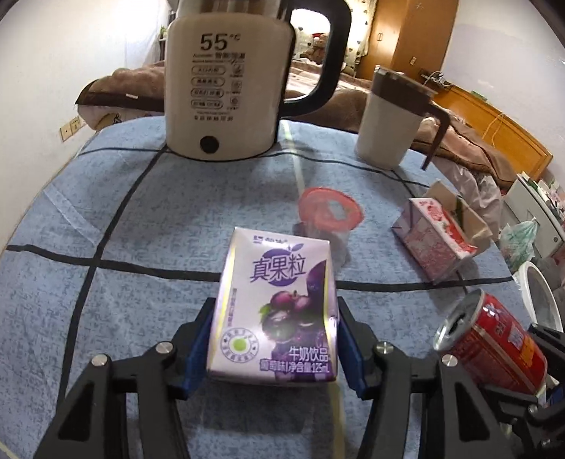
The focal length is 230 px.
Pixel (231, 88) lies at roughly 187 mm from the camera.
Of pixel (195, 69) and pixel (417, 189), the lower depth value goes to pixel (195, 69).
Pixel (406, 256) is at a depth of 184 mm.
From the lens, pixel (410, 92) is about 220 mm away.
